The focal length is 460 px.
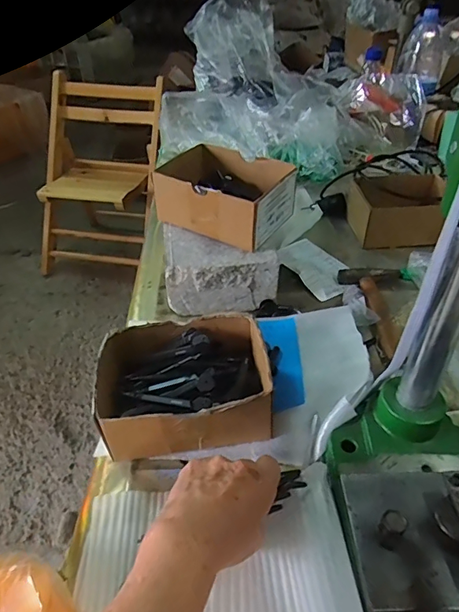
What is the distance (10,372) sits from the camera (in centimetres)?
122.5

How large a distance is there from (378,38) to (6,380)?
5.770 feet

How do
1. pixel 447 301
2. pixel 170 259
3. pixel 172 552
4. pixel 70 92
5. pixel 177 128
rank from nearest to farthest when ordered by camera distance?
pixel 172 552 < pixel 447 301 < pixel 170 259 < pixel 177 128 < pixel 70 92

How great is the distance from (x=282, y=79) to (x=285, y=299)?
2.321ft

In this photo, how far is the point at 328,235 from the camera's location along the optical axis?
76.6 cm

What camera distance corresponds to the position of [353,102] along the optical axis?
41.52 inches

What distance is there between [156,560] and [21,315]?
4.173ft

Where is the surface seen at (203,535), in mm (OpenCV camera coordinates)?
(-16, 144, 288)

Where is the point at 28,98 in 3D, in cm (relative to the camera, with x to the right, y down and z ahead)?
(-103.5, -106.8, 236.6)

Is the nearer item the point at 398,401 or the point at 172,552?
the point at 172,552

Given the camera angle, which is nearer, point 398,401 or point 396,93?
point 398,401

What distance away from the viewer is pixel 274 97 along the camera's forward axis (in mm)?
1092

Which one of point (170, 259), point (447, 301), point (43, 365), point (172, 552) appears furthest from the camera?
point (43, 365)

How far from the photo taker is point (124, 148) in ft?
7.042

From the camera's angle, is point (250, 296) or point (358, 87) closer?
point (250, 296)

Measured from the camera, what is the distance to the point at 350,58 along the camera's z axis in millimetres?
1962

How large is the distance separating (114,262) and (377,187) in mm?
1083

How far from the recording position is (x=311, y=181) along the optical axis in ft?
2.909

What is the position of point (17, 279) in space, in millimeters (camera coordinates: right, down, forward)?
(-704, -87, 1527)

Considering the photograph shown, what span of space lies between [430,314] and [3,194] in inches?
76.64

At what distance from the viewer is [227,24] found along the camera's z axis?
3.659ft

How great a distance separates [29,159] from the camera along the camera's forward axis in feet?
7.151

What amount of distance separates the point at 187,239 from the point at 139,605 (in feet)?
1.426
